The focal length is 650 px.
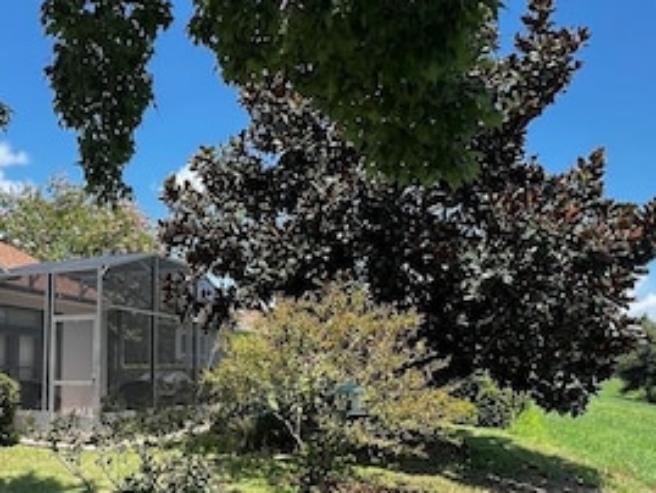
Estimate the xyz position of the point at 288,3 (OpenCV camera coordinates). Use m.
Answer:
(-0.28, -1.39, 4.06)

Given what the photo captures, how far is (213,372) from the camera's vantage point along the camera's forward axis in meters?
8.11

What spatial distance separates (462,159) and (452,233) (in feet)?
17.2

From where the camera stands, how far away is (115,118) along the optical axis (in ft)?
15.9

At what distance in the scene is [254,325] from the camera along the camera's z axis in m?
8.63

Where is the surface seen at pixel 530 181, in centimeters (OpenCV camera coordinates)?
(262, -80, 1016)

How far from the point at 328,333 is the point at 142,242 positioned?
24045 mm

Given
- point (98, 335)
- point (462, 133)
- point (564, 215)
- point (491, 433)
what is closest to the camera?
point (462, 133)

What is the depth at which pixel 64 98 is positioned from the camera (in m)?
4.74

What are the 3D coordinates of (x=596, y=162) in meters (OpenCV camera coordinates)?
(3.46, -1.04, 10.29)

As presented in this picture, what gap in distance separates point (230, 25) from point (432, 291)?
5948 mm

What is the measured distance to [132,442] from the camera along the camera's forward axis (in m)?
5.46

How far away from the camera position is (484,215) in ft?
31.2

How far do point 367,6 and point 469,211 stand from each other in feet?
20.7

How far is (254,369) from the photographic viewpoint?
756 centimetres

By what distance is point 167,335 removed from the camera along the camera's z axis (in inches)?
611

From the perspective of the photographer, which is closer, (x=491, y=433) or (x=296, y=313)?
(x=296, y=313)

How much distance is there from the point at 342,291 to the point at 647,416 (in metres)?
24.8

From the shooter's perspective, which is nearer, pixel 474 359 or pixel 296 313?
pixel 296 313

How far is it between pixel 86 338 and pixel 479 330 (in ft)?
28.4

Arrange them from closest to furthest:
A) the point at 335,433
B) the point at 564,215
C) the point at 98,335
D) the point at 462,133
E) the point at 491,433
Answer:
the point at 462,133 → the point at 335,433 → the point at 564,215 → the point at 98,335 → the point at 491,433

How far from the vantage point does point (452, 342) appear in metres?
9.62
